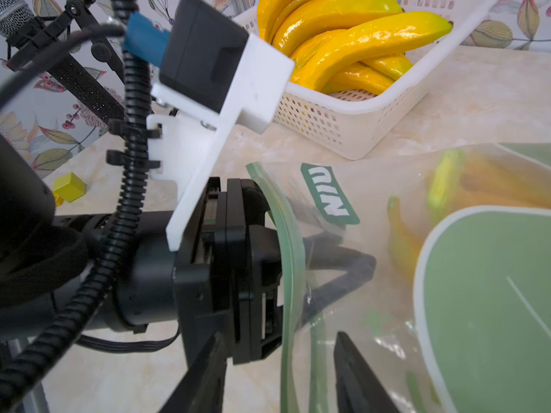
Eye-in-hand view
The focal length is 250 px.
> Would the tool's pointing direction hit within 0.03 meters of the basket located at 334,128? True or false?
false
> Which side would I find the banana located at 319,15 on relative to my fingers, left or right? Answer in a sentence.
With respect to the fingers, the banana located at 319,15 is located on the right.
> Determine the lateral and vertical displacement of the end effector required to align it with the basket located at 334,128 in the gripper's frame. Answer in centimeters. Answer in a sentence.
The alignment correction needed for the basket located at 334,128 in gripper coordinates is 5.6 centimeters to the right and 3.9 centimeters up.
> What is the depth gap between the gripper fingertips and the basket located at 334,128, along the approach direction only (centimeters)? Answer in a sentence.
Along where the gripper points, the separation between its tips and the basket located at 334,128 is 23.2 centimeters.
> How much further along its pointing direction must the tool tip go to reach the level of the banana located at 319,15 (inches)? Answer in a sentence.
In the gripper's forward direction, the gap from the tips to the banana located at 319,15 measures 13.9 inches.
